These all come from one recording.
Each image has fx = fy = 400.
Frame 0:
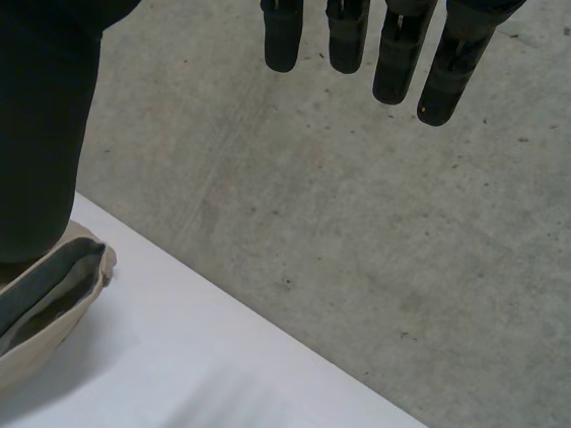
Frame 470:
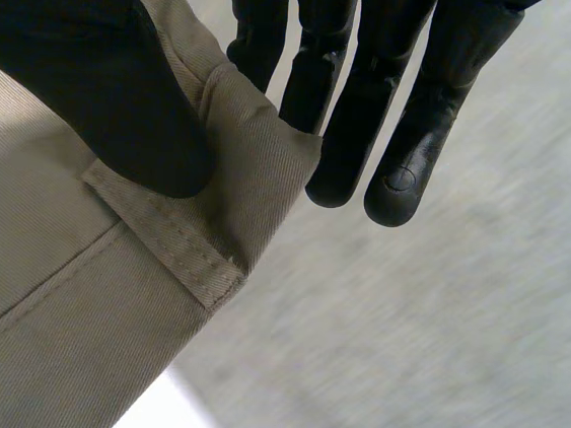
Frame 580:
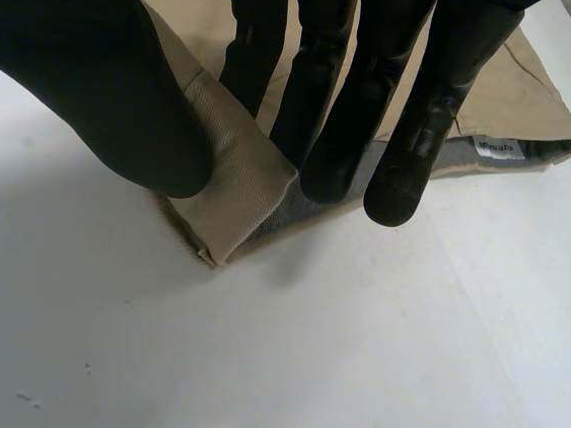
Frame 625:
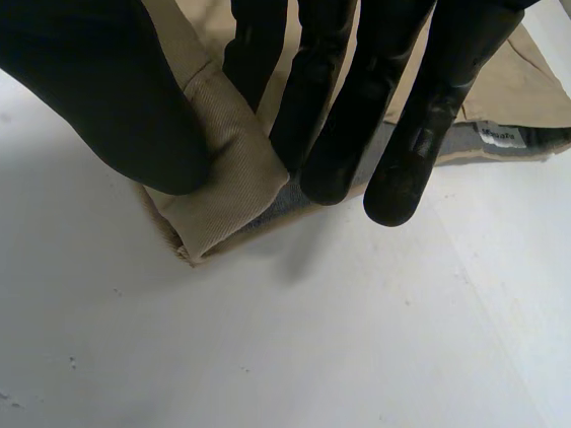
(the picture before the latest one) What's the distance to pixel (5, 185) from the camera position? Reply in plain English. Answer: Looks like 12.1 centimetres.
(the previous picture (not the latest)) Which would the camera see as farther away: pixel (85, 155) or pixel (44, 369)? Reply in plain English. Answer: Pixel (85, 155), I'd say.
